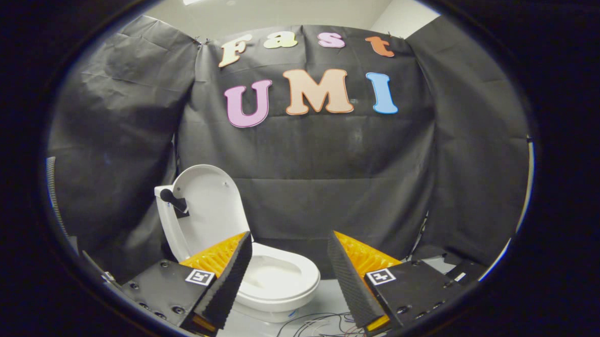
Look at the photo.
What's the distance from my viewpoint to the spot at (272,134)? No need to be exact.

824 mm

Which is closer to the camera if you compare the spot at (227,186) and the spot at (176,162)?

The spot at (227,186)

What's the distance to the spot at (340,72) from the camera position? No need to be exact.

732 mm

